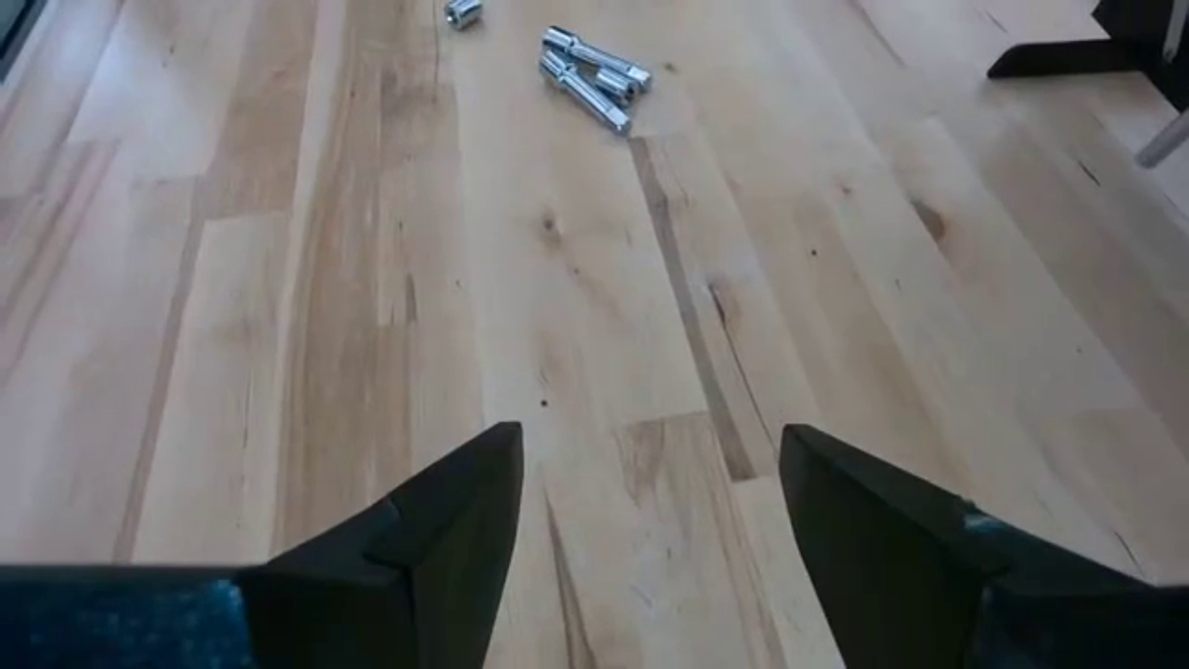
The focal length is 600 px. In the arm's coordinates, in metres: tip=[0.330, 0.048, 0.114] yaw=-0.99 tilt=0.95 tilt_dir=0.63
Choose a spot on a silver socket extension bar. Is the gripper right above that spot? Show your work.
Silver socket extension bar: at (560, 71)
Where the gripper would land: (652, 580)
Error right in the picture ~ -0.041 m
Error up in the picture ~ 0.272 m
Picture right, in the arm's axes = (cos(yaw), sin(yaw)) = (cos(-0.99), sin(-0.99)) = (0.549, -0.836)
Picture up, in the arm's axes = (-sin(yaw), cos(yaw)) = (0.836, 0.549)
Move = error right * picture right + error up * picture up = -0.041 * (0.549, -0.836) + 0.272 * (0.836, 0.549) = (0.205, 0.184) m
New position = tip + move = (0.330, 0.048) + (0.205, 0.184) = (0.535, 0.232) m
Length of the move = sqrt(0.205**2 + 0.184**2) = 0.275 m
Lined up (within 0.02 m)? 0.275 >= 0.02, so no
